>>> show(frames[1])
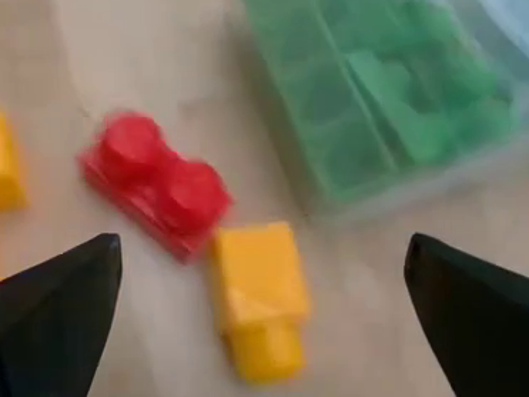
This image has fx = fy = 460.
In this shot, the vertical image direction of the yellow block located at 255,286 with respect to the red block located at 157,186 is down.
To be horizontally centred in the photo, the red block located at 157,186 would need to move right.
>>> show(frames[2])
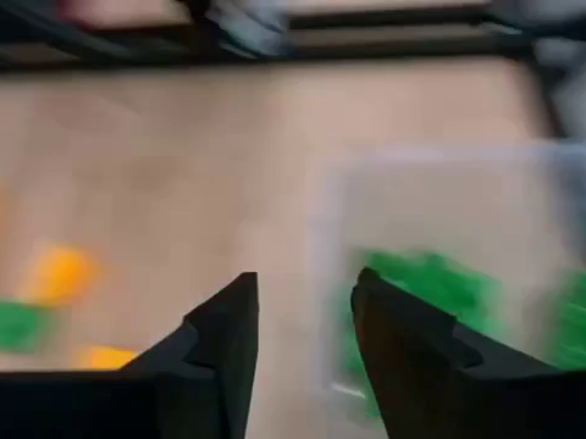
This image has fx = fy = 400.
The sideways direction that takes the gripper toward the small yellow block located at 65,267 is left.
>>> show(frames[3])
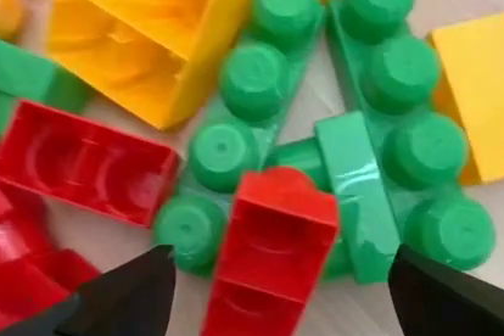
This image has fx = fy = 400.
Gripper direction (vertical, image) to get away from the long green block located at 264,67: down.
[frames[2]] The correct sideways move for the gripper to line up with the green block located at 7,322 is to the left.
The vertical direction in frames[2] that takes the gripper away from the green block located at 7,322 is up.
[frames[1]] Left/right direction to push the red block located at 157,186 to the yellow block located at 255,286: right.
